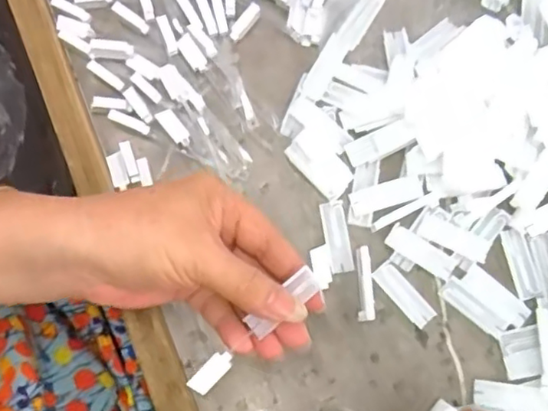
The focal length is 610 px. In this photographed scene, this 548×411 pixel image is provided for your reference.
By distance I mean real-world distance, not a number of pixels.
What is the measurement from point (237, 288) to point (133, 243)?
5.2 centimetres

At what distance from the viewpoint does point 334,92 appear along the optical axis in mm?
374

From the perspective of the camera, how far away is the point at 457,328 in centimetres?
35.3

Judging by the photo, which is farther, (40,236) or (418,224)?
(418,224)

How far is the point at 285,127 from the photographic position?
375mm

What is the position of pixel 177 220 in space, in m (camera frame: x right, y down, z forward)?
(-0.044, 0.007, 0.277)

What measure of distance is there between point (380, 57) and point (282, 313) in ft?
0.624

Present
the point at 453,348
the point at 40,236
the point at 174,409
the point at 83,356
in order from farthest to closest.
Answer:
1. the point at 83,356
2. the point at 453,348
3. the point at 174,409
4. the point at 40,236

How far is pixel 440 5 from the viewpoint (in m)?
0.398

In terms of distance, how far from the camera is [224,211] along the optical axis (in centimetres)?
30.0

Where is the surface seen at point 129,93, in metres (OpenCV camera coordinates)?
(-0.087, -0.068, 0.366)

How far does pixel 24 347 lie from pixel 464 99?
0.978 ft

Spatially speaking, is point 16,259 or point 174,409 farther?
point 174,409

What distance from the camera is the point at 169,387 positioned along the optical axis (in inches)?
12.51

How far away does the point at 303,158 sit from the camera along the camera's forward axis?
36.3 cm

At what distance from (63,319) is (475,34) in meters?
0.324

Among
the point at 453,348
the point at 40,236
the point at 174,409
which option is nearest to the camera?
the point at 40,236

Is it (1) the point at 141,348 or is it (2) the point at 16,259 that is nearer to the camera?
(2) the point at 16,259

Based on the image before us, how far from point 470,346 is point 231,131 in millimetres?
191

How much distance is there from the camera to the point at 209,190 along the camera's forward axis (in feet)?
0.989

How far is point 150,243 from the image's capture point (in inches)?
10.71

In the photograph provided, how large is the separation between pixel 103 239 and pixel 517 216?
238 mm

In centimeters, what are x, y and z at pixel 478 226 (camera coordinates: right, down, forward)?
(12.1, 1.3, 35.8)
